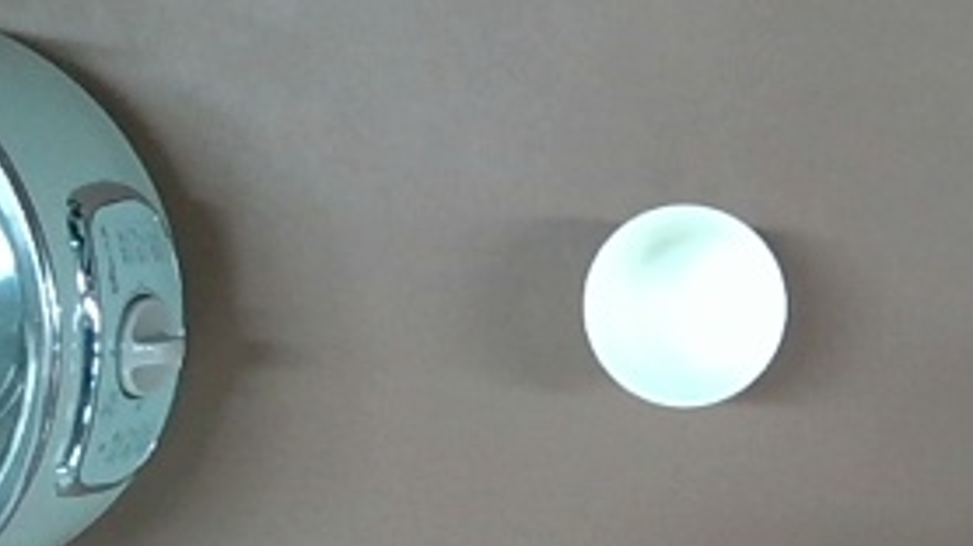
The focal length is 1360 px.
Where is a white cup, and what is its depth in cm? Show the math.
Pixel: (687, 302)
Endpoints: (686, 204), (686, 407)
Size in the image = 407 − 204 = 203 px
Actual size ≈ 7.9 cm
Depth = focal length × actual size ÷ size in the image = 1360 × 7.9 ÷ 203 = 52.9 cm
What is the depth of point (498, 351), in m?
0.608
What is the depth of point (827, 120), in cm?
58.7
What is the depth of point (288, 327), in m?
0.611
